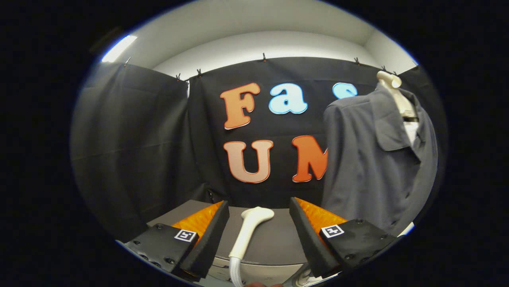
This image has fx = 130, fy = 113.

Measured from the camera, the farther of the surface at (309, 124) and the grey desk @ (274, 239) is the surface at (309, 124).
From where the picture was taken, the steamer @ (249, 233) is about 28.5 centimetres away.
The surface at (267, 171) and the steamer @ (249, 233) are 54.6 centimetres apart.
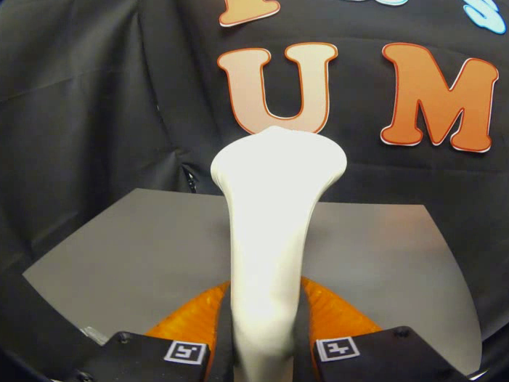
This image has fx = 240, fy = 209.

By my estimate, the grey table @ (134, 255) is 26.3 centimetres from the camera.
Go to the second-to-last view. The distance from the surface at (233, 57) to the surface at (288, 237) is 139.0 centimetres.
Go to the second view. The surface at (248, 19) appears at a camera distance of 50.6 centimetres.
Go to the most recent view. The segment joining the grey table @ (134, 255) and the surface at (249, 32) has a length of 67.6 centimetres.
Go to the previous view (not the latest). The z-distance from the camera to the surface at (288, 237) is 28.2 centimetres.
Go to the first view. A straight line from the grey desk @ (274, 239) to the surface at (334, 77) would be 107.1 centimetres long.
